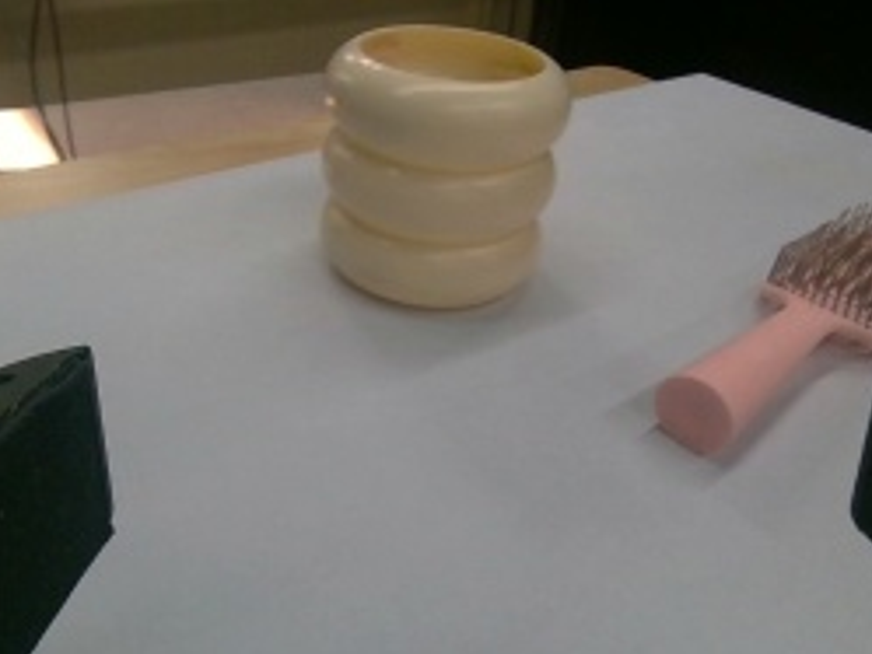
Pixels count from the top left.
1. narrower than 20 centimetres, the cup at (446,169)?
Yes.
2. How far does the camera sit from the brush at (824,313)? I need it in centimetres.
31.8 centimetres.
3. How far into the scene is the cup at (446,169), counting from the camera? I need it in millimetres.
293 millimetres.
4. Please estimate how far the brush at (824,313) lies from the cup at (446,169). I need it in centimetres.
17.2 centimetres.
